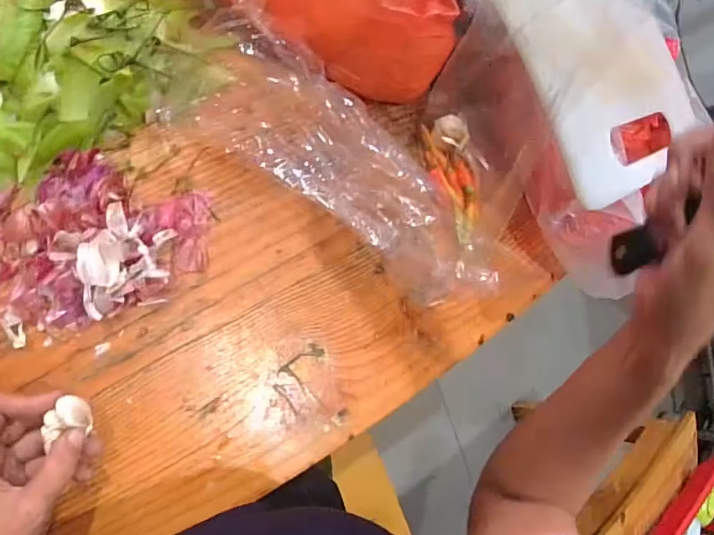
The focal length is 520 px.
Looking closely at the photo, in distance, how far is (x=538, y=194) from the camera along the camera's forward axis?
45.2 cm

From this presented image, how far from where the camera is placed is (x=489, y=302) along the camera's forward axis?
453 mm

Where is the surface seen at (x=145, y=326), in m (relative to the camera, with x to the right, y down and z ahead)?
(-0.138, 0.038, 0.317)

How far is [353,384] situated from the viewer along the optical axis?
1.250 ft

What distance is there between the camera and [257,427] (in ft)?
1.123

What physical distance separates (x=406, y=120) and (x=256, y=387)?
0.258 m

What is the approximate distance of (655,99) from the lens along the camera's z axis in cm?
41.6

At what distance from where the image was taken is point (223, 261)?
348 millimetres

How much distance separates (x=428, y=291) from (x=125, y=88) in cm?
27.4

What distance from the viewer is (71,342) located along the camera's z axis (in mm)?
289

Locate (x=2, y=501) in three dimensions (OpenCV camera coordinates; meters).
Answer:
(-0.185, 0.125, 0.206)

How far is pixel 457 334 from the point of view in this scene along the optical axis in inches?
17.11

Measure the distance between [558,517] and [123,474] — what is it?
31.0 cm

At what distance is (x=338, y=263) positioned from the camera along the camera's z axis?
390mm

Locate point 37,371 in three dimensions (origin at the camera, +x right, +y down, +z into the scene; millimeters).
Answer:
(-201, 64, 276)
